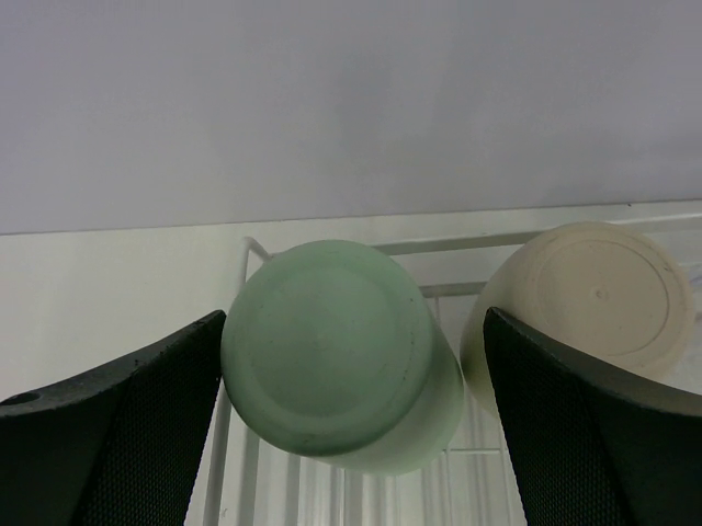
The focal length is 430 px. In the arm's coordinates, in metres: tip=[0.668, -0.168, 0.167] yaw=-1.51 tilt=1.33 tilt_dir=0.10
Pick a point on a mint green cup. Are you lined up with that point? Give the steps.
Mint green cup: at (342, 373)
Going straight down, the gripper lands at: (352, 318)
Error right in the picture ~ 0.002 m
Error up in the picture ~ -0.025 m
Picture right, in the arm's axes = (cos(yaw), sin(yaw)) = (cos(-1.51), sin(-1.51)) = (0.061, -0.998)
Picture up, in the arm's axes = (-sin(yaw), cos(yaw)) = (0.998, 0.061)
Move = error right * picture right + error up * picture up = 0.002 * (0.061, -0.998) + (-0.025) * (0.998, 0.061) = (-0.025, -0.004) m
Goal = tip + move = (0.668, -0.168) + (-0.025, -0.004) = (0.643, -0.172) m
Distance to move = sqrt((-0.025)**2 + (-0.004)**2) = 0.025 m
Lined up (within 0.02 m)? 0.025 >= 0.02, so no
